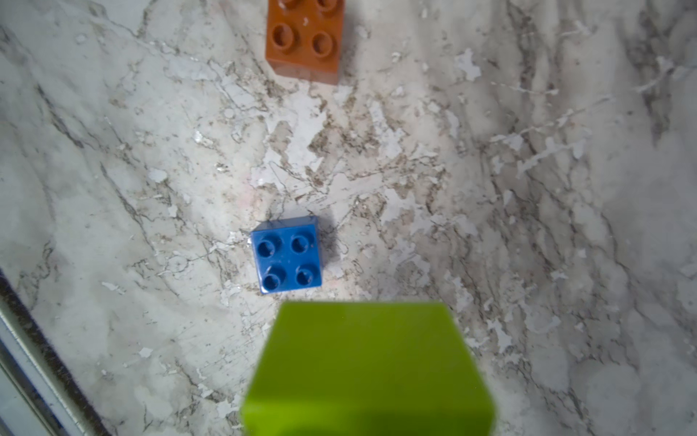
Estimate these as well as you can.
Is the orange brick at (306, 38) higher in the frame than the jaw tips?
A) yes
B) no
A
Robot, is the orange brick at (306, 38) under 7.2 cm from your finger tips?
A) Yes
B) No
B
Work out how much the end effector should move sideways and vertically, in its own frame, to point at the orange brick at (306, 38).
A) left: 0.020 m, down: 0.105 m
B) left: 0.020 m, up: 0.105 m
B
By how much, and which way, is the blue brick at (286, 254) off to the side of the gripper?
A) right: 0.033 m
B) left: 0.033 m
B
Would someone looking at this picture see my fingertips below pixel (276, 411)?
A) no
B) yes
A
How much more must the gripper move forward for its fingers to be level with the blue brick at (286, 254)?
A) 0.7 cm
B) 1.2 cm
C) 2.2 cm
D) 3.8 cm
D
